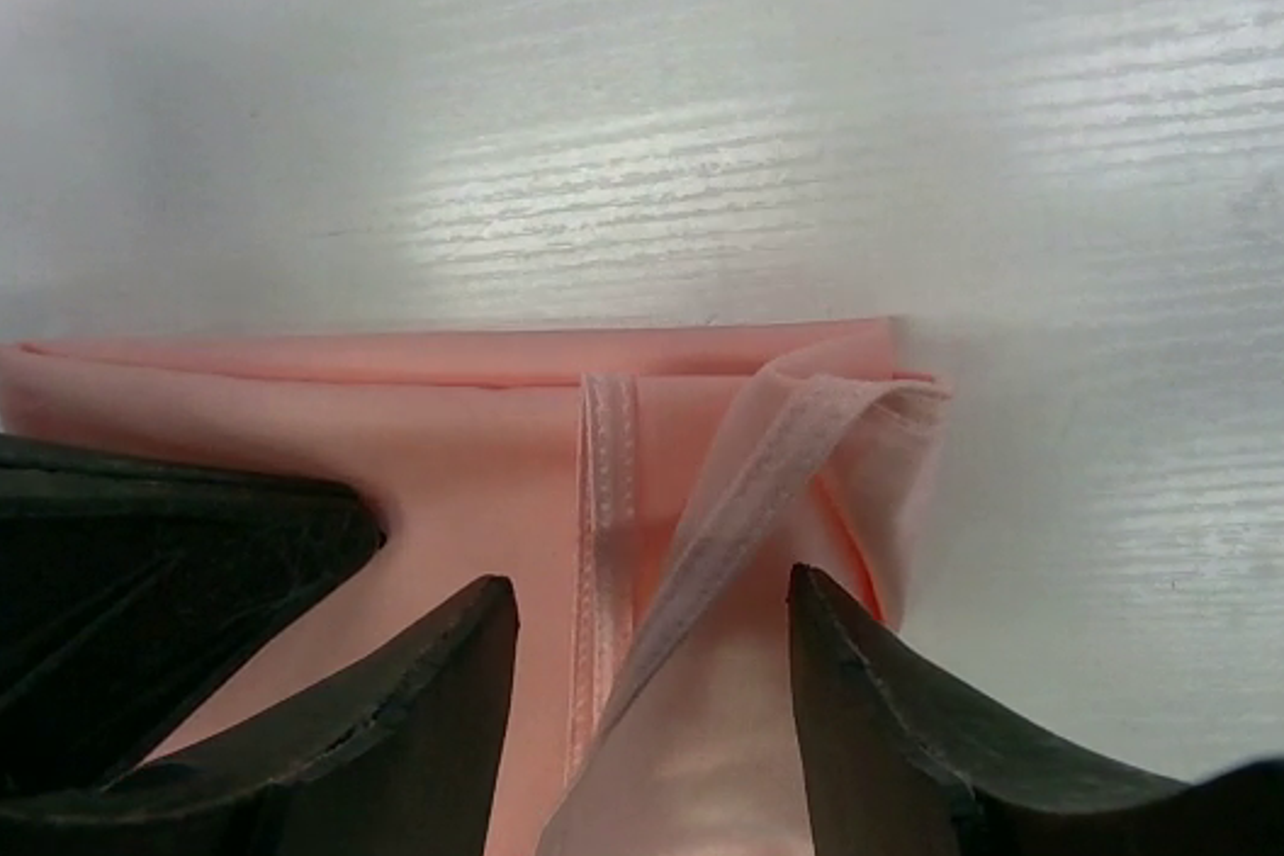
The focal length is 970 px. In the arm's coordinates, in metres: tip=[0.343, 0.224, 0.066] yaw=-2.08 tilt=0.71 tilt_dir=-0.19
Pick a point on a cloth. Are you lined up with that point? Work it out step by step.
Cloth: pixel (648, 475)
Where the gripper would land, going straight down: (671, 571)
Error right in the picture ~ -0.009 m
Error up in the picture ~ 0.013 m
Picture right, in the arm's axes = (cos(yaw), sin(yaw)) = (cos(-2.08), sin(-2.08)) = (-0.487, -0.873)
Picture up, in the arm's axes = (-sin(yaw), cos(yaw)) = (0.873, -0.487)
Move = error right * picture right + error up * picture up = -0.009 * (-0.487, -0.873) + 0.013 * (0.873, -0.487) = (0.016, 0.002) m
Goal = tip + move = (0.343, 0.224) + (0.016, 0.002) = (0.359, 0.226) m
Length of the move = sqrt(0.016**2 + 0.002**2) = 0.016 m
Lined up (within 0.02 m)? 0.016 < 0.02, so yes
